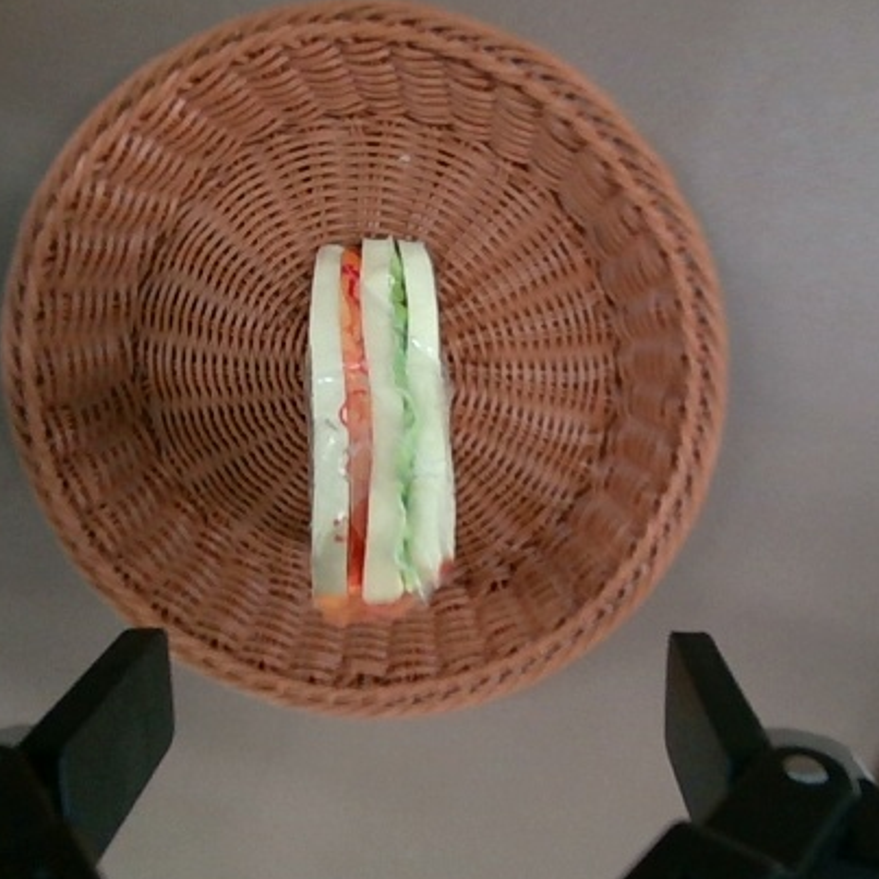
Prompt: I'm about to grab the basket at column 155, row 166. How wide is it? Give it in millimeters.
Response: 290 millimeters

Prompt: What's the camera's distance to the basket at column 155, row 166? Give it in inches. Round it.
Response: 14 inches

